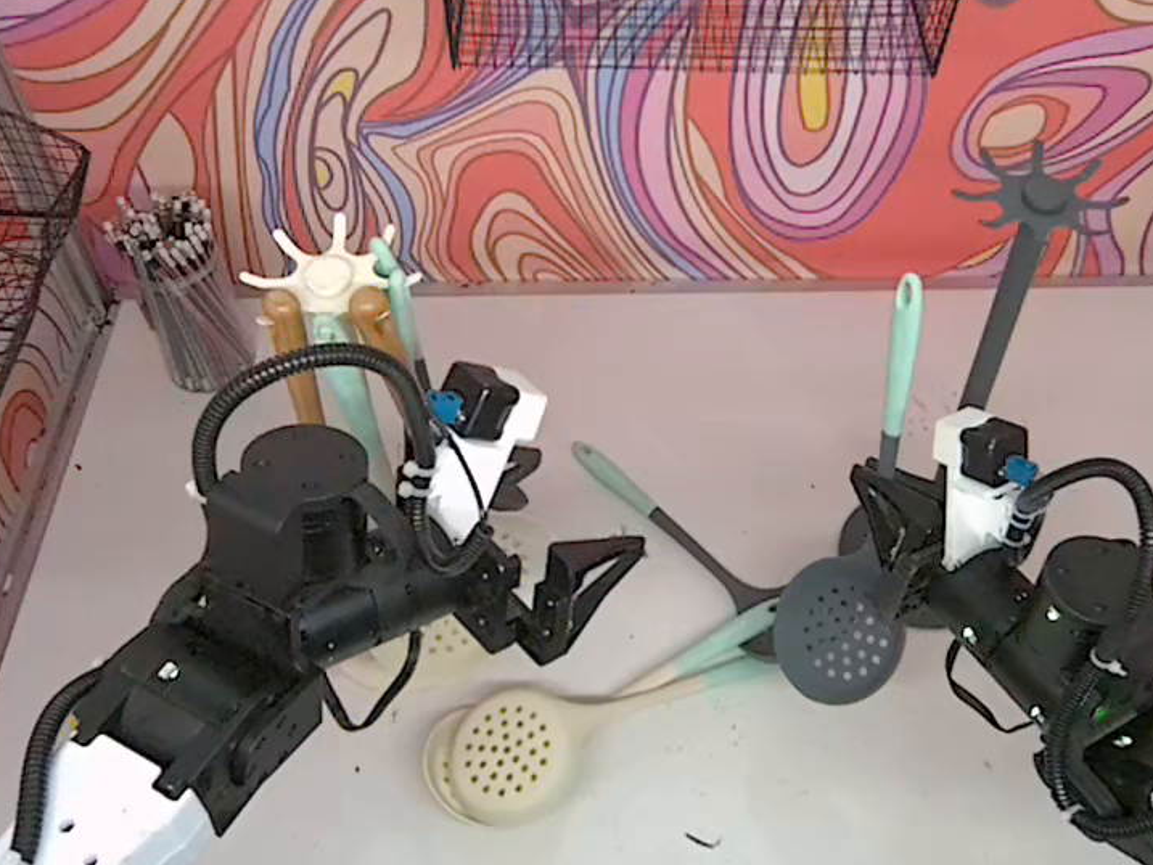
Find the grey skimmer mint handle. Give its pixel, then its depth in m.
(399, 286), 0.675 m
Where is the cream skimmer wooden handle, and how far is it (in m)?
(370, 312), 0.650 m
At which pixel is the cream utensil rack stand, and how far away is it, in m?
(332, 277), 0.677 m
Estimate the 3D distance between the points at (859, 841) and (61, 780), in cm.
58.5
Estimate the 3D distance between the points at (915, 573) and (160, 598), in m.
0.420
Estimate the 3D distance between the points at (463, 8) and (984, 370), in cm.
47.7
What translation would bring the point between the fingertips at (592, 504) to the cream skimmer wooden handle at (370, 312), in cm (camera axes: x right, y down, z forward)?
-12.2, -10.9, -3.8
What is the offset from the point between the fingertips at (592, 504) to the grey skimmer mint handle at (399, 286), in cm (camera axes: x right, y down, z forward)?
-11.0, -12.5, -1.4
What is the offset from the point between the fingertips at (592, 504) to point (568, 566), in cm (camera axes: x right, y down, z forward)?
-1.1, 2.3, -10.0
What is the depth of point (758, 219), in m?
1.210
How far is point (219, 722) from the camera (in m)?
0.499
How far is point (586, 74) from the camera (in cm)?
108.3
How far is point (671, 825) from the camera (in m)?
0.877
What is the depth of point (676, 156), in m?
1.150
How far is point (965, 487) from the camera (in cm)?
68.6
